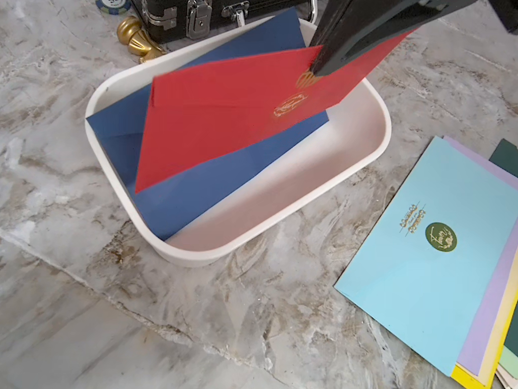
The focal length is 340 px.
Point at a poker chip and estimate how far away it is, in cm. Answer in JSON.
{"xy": [113, 1], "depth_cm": 37.3}
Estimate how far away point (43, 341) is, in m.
0.251
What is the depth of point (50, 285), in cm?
26.5
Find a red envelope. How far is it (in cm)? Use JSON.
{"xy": [219, 129], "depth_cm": 20.7}
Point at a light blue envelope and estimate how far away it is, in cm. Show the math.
Position in the image: (428, 272)
Opposite edges: (382, 215), (487, 285)
Size in pixels = √((487 - 382)² + (285 - 215)²) = 126 px
Actual size ≈ 11.8 cm
Distance = focal length × actual size / size in pixels = 340 × 11.8 / 126 = 31.8 cm
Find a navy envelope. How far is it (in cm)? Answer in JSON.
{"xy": [198, 204], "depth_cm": 29.9}
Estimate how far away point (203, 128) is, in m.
0.198
